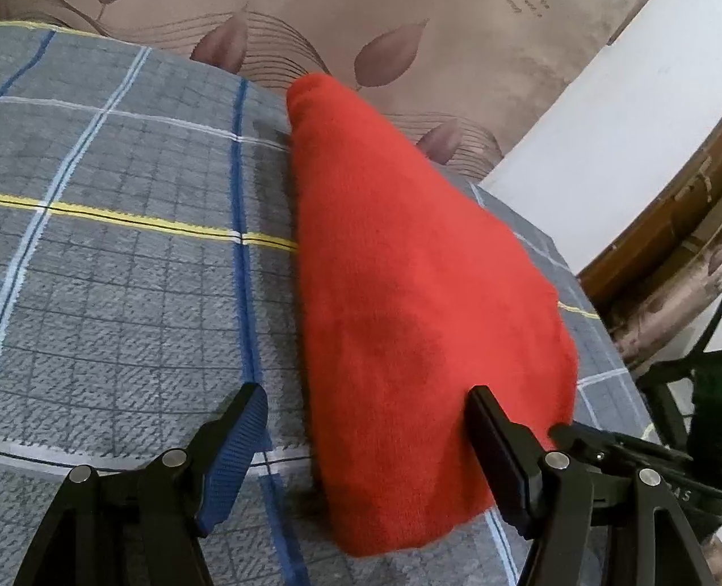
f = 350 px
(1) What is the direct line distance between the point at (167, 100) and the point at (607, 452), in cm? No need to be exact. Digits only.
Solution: 38
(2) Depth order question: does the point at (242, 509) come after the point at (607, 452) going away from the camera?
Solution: No.
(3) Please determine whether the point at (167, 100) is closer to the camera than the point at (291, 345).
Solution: No.
